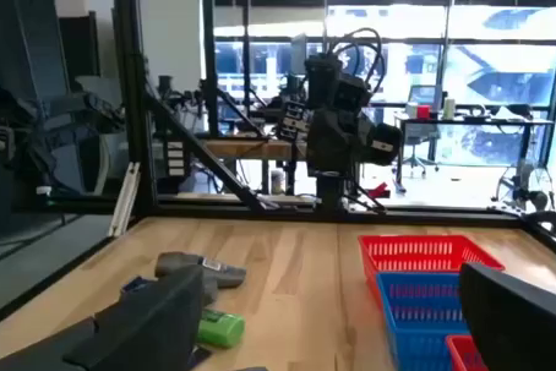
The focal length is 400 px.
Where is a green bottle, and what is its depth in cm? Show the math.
Position in the image: (222, 326)
Opposite edges: (217, 345), (224, 314)
Apparent span = √((224 − 217)² + (345 − 314)²) = 32 px
Actual span ≈ 3.1 cm
Depth = focal length × actual span ÷ apparent span = 400 × 3.1 ÷ 32 = 38.8 cm
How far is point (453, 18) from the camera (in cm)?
323.7
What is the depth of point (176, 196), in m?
0.83
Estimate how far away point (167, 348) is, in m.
0.08
